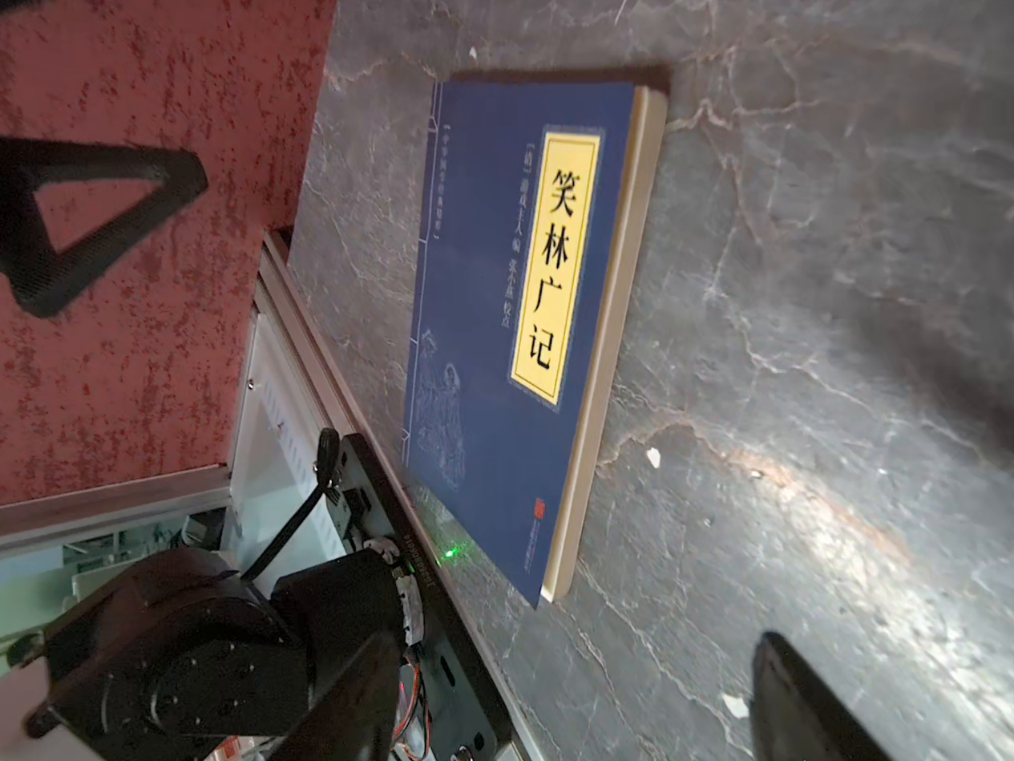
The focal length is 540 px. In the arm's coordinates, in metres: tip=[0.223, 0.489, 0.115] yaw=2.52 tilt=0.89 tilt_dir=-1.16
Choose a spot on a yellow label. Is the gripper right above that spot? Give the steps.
Yellow label: at (567, 170)
Spot straight below the gripper: (794, 532)
Error right in the picture ≈ -0.077 m
Error up in the picture ≈ 0.111 m
Picture right, in the arm's axes = (cos(yaw), sin(yaw)) = (cos(2.52), sin(2.52)) = (-0.813, 0.582)
Picture up, in the arm's axes = (-sin(yaw), cos(yaw)) = (-0.582, -0.813)
Move = error right × picture right + error up × picture up = -0.077 × (-0.813, 0.582) + 0.111 × (-0.582, -0.813) = (-0.002, -0.135) m
Target = tip + move = (0.223, 0.489) + (-0.002, -0.135) = (0.221, 0.354) m
Distance to move = √((-0.002)² + (-0.135)²) = 0.135 m
Lined up (within 0.02 m)? 0.135 ≥ 0.02, so no
